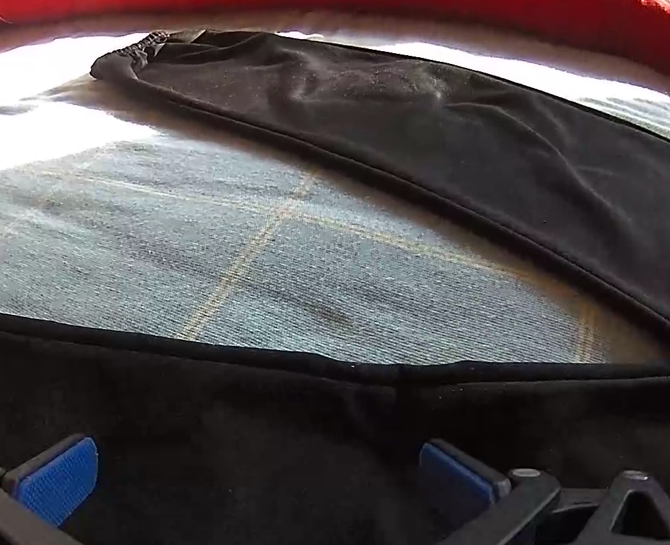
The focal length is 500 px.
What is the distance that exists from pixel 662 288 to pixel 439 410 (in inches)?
5.85

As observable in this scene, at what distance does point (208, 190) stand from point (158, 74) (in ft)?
0.777

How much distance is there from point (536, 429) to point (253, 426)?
0.349ft

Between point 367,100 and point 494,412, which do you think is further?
point 367,100

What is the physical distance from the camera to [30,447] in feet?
0.521

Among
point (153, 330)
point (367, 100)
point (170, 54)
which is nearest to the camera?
point (153, 330)

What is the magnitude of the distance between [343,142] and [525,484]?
26.0 centimetres

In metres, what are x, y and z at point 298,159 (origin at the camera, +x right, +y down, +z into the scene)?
(-0.021, -0.071, 0.307)

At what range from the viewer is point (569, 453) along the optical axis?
0.164 meters

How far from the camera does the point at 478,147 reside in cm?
32.6

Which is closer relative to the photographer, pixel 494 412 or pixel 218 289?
pixel 494 412

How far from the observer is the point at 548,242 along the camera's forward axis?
240 mm

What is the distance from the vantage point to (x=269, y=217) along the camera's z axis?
263 mm

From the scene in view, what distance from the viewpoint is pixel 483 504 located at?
94 mm

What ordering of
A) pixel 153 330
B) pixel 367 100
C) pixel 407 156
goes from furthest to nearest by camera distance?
pixel 367 100
pixel 407 156
pixel 153 330

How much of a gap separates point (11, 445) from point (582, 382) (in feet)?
0.751

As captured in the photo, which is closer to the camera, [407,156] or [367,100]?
[407,156]

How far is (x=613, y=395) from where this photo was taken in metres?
0.176

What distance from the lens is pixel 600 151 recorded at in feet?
1.097

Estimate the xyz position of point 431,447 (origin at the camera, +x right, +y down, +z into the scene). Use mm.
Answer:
(26, 45, 126)

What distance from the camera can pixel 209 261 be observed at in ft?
0.785

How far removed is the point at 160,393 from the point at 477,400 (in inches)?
4.76

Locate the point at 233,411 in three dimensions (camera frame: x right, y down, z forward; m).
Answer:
(-0.037, 0.051, 0.177)
